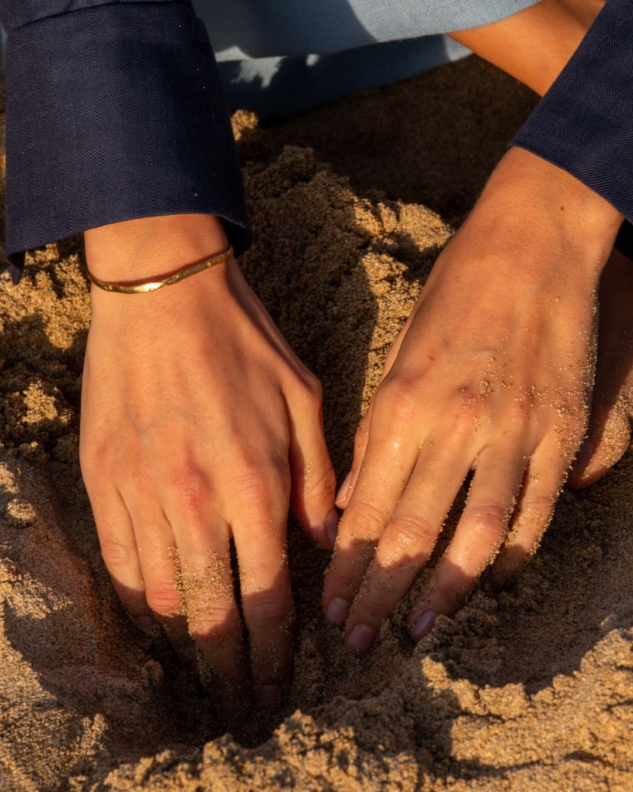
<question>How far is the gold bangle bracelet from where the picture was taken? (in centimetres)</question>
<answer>Around 45.9 cm.</answer>
